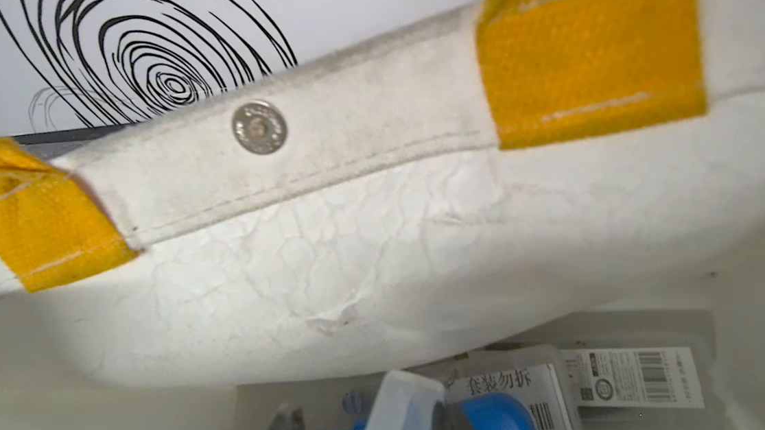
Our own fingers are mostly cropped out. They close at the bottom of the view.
Where does the labelled packet at column 637, row 383 sit laterally compared with the fingertips? [mm]
right by 123 millimeters

What's the distance to the labelled packet at column 637, row 383 from the camera position? [mm]
about 212 millimeters

